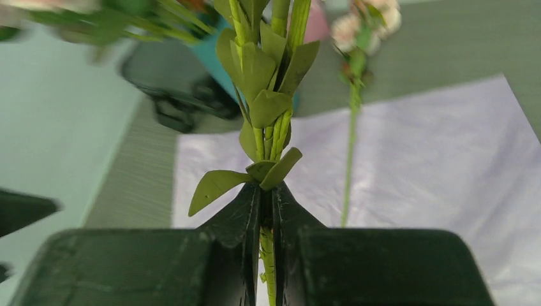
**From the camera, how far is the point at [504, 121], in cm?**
About 35.2 cm.

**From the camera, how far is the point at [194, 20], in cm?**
About 30.9 cm.

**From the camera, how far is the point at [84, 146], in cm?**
About 71.5 cm.

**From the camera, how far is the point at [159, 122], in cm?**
About 65.5 cm.

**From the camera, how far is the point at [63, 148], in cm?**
About 67.4 cm.

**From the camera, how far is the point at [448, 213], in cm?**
About 34.0 cm.

